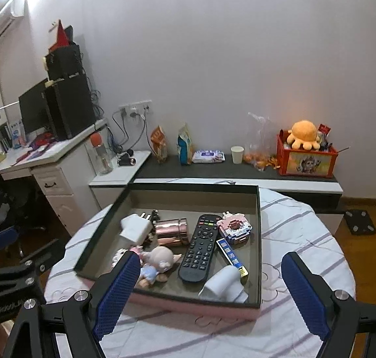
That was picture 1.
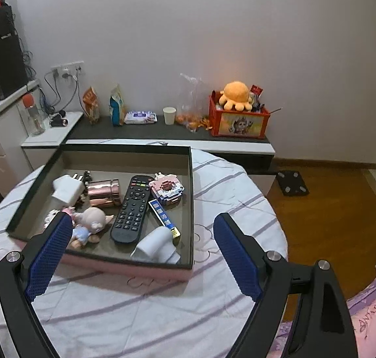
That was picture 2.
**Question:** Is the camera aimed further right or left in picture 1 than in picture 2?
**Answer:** Left

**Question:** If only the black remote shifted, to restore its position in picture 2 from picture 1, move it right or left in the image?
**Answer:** Left

